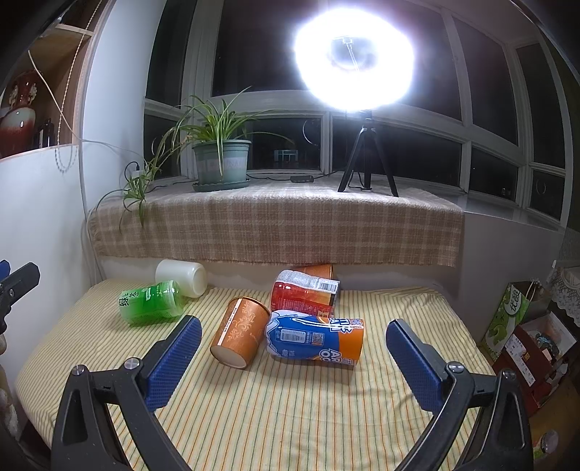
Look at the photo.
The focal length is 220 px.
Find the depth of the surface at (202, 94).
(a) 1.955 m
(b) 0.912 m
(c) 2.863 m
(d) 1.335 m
(b) 0.912 m
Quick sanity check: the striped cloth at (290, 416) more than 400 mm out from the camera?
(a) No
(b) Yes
(a) No
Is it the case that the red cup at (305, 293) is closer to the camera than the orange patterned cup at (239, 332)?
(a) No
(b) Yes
(a) No
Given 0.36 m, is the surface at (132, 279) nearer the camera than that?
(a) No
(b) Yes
(a) No
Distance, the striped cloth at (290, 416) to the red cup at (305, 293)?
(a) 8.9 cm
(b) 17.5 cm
(b) 17.5 cm
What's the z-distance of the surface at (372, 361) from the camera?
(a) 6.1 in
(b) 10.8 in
(b) 10.8 in
